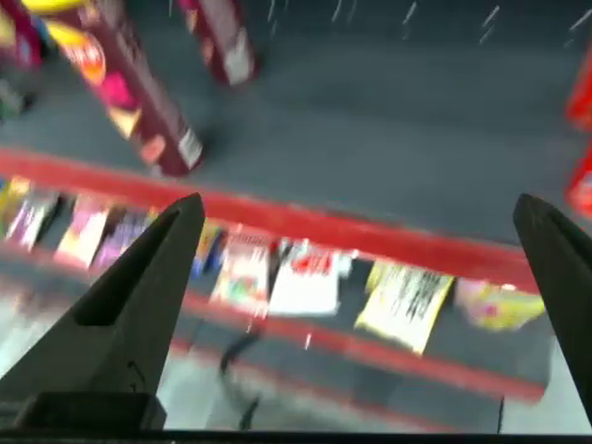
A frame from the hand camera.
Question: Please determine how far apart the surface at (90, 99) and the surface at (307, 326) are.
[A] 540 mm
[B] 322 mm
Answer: [A]

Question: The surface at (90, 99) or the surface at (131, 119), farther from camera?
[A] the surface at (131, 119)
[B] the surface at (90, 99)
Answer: [B]

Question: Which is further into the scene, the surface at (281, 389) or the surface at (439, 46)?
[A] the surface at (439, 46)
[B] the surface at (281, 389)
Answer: [B]

